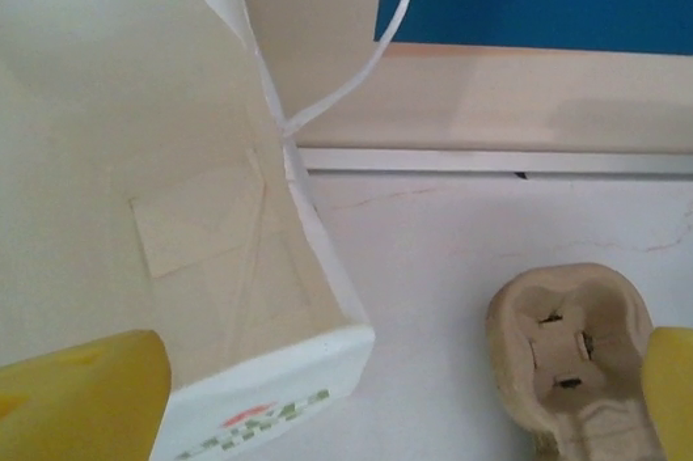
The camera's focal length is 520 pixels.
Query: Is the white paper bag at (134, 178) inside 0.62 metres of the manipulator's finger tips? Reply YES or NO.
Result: YES.
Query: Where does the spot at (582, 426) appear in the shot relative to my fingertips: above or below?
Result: Below.
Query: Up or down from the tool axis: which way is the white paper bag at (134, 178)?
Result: Down.
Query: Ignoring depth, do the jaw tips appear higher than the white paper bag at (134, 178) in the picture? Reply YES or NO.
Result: NO.
